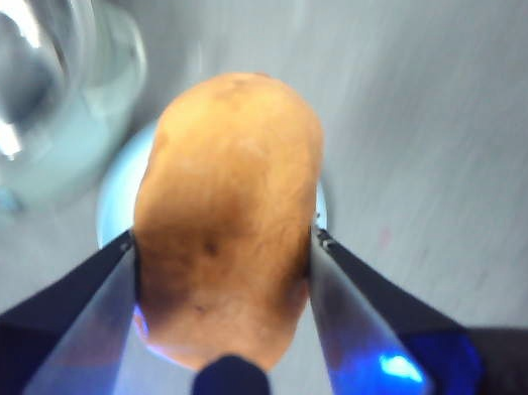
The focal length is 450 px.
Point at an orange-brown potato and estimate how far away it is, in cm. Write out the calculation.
Location: (226, 203)
Opposite edges: (136, 211), (308, 229)
Size in the image = sqrt((308 - 136)**2 + (229 - 211)**2) = 173 px
Real size ~ 5.7 cm
Distance = focal length * real size / size in the image = 450 * 5.7 / 173 = 14.8 cm
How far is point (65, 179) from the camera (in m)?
0.380
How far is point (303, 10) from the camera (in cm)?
47.2
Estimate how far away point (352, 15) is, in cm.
46.9
